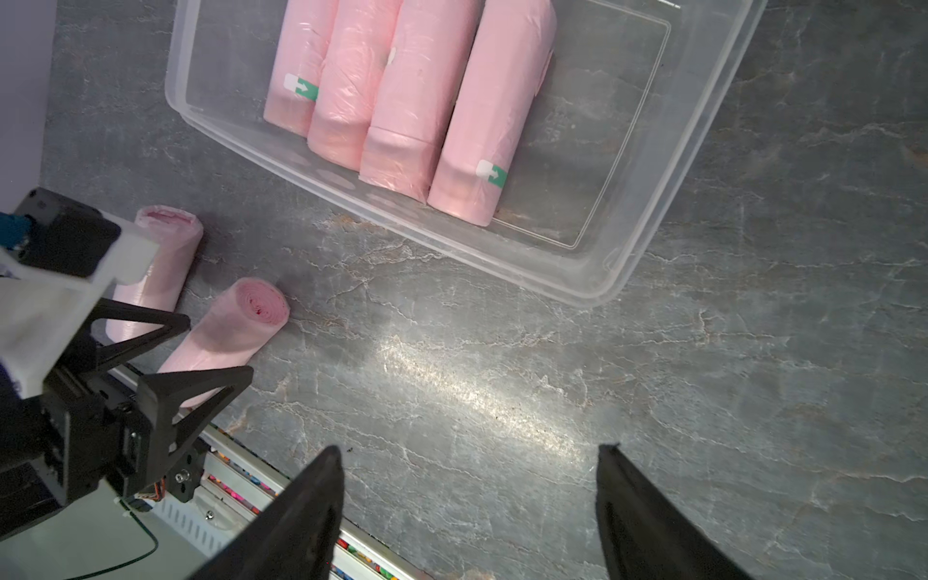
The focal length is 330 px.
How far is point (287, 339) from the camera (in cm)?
30.8
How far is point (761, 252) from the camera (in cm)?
20.1
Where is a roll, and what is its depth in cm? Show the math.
Position in the image: (510, 57)
Edges: (458, 96), (527, 116)
Size in the image = √((527 - 458)² + (116 - 96)²) = 72 px
Physical size ≈ 4.3 cm
Distance from the camera = focal length × physical size / size in the image = 330 × 4.3 / 72 = 19.7 cm
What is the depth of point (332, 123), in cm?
21.5
